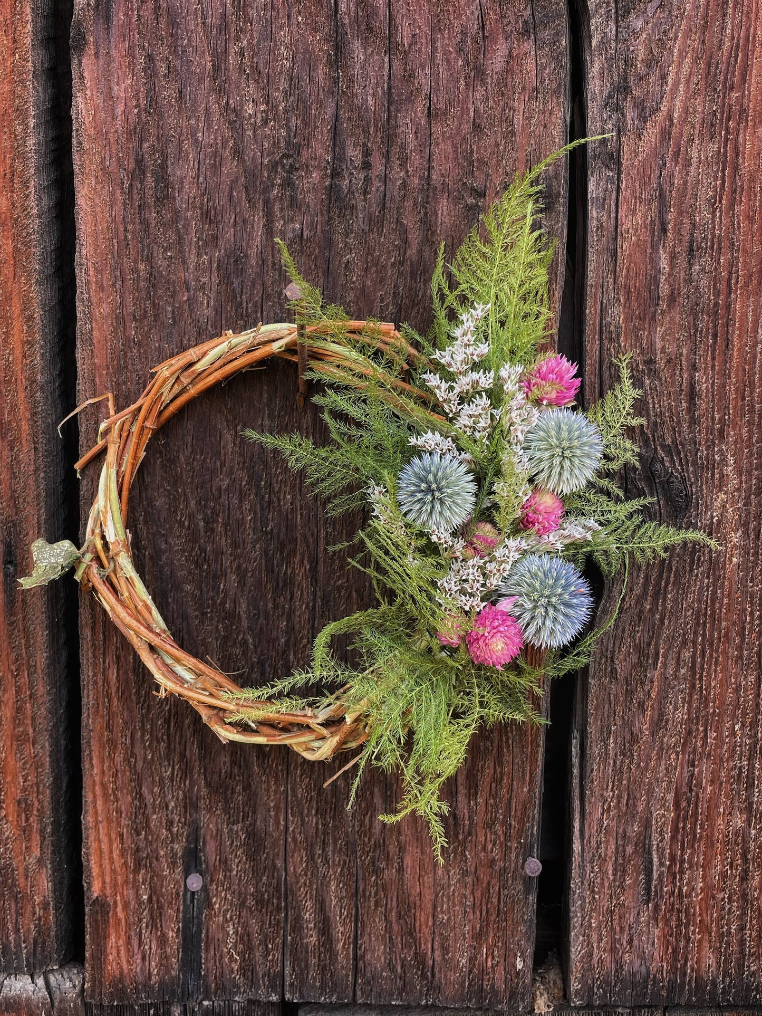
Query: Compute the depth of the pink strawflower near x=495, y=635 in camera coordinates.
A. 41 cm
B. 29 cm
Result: A. 41 cm
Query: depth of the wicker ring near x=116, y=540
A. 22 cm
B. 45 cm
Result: B. 45 cm
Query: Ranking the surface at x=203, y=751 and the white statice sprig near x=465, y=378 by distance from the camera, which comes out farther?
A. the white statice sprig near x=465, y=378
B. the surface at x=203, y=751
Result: B. the surface at x=203, y=751
